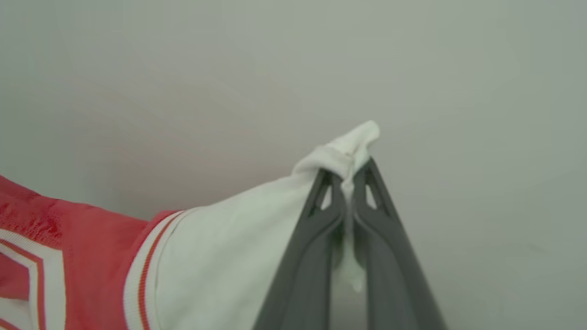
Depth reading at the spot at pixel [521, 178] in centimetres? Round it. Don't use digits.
twenty-seven centimetres
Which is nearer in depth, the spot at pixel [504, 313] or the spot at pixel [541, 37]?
the spot at pixel [541, 37]
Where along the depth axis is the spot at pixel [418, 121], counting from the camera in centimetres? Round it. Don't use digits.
twenty-seven centimetres
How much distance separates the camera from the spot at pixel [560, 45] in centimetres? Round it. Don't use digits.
twenty-one centimetres
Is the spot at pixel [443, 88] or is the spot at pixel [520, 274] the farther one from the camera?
the spot at pixel [520, 274]
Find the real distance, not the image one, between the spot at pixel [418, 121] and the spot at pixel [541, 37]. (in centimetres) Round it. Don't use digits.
eleven centimetres
